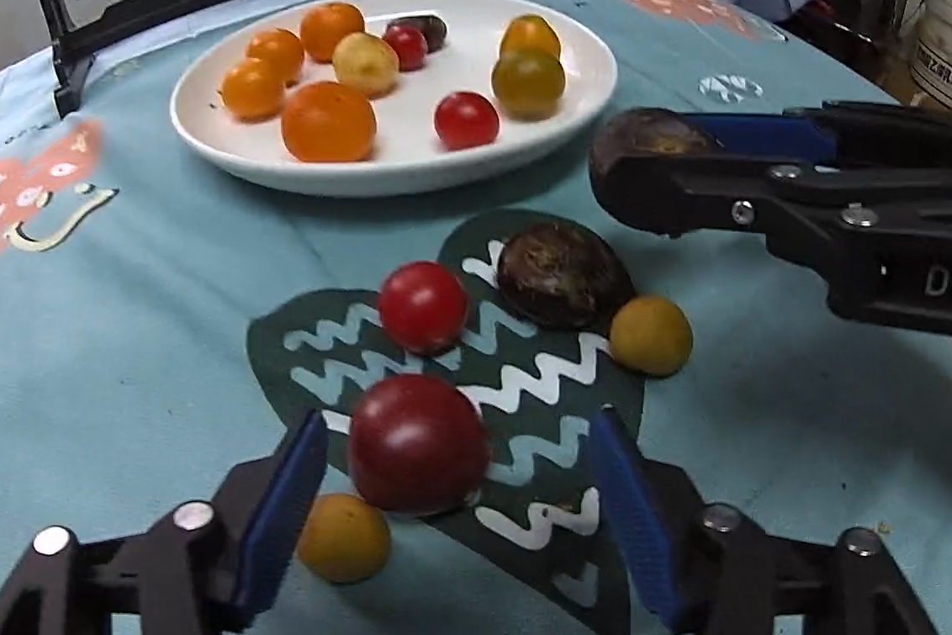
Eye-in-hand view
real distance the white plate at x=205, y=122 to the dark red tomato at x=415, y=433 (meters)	0.227
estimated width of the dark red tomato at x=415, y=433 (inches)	1.4
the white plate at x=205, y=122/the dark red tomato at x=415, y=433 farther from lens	white plate
